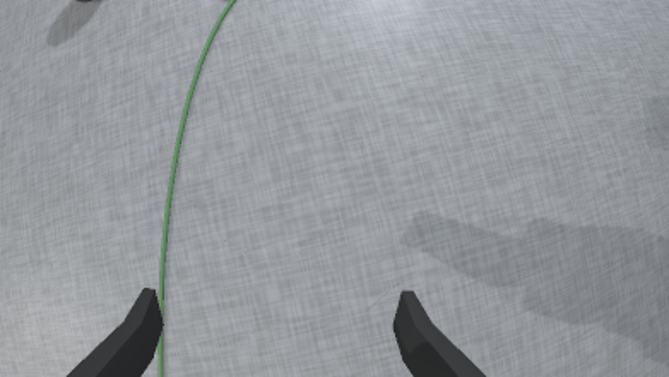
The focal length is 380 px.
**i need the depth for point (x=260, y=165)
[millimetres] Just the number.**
225

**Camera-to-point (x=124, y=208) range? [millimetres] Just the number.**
219

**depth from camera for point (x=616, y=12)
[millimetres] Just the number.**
254

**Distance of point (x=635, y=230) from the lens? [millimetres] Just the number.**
220

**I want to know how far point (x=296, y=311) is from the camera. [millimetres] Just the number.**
210

